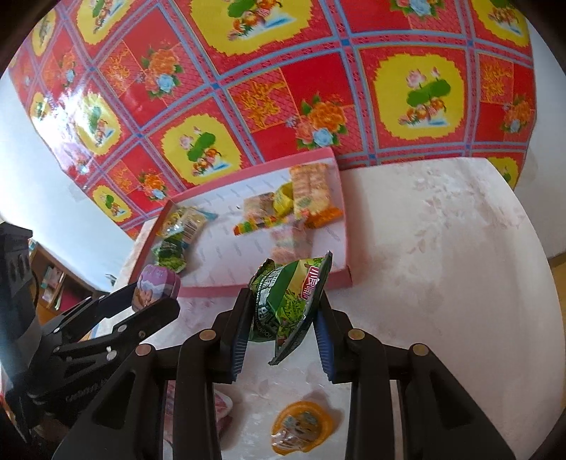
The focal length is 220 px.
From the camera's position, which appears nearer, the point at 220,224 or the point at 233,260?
the point at 233,260

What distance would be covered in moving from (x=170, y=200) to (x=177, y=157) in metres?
0.090

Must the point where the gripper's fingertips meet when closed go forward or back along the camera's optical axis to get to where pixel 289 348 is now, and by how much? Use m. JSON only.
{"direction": "back", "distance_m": 0.036}

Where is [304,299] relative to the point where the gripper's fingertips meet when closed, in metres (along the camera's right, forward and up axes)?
(0.009, -0.032, 0.008)

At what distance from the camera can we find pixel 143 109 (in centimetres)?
21.5

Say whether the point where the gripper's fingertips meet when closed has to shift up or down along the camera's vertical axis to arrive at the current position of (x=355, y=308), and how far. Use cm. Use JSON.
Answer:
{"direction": "down", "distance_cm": 2.0}

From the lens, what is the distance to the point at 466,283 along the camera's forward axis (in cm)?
12.6

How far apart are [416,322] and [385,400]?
0.376ft

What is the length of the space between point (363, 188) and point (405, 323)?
15.5cm

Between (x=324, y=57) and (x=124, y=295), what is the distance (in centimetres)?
30.0

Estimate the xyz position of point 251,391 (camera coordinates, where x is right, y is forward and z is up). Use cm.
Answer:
(-2.5, 14.5, -12.6)

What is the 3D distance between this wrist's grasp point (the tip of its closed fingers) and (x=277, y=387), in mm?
81

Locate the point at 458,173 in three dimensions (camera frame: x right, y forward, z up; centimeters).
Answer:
(21.0, 18.7, 7.7)

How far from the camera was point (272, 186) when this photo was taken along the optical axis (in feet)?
0.956

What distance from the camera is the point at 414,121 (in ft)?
0.636

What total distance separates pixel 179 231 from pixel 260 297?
0.208 meters

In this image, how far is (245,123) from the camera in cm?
23.6

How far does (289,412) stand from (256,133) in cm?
28.4

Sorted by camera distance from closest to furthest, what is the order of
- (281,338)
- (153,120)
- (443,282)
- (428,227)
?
(281,338)
(443,282)
(428,227)
(153,120)

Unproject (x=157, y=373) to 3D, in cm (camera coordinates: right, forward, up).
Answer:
(-4.6, 5.9, -5.0)

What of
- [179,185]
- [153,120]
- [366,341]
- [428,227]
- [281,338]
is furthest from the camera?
[179,185]

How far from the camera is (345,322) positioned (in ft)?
0.285

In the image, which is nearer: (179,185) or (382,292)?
(382,292)

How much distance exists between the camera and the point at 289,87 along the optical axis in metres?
0.194

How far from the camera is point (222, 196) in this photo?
0.326 m

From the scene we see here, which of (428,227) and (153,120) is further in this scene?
(153,120)

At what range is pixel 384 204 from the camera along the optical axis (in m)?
0.207
